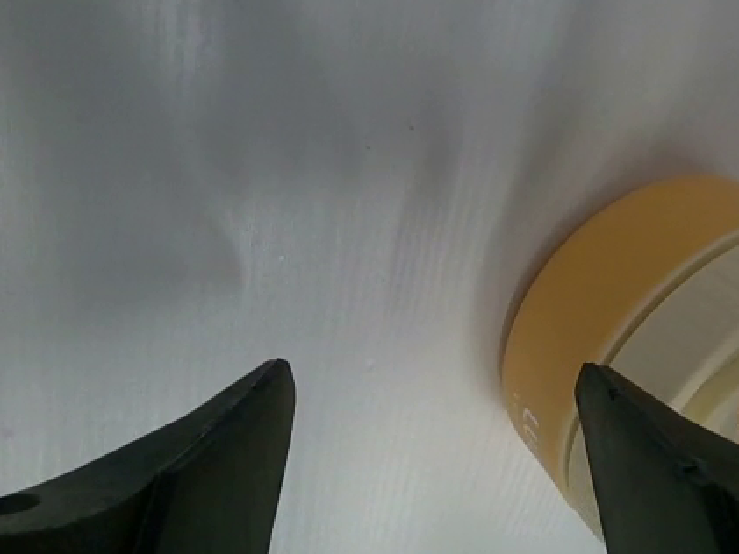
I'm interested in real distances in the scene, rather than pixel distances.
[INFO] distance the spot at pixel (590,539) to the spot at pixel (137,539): 0.280 m
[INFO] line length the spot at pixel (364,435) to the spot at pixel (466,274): 0.061 m
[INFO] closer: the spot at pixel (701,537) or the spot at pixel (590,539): the spot at pixel (701,537)
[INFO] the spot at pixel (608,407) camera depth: 0.121 m
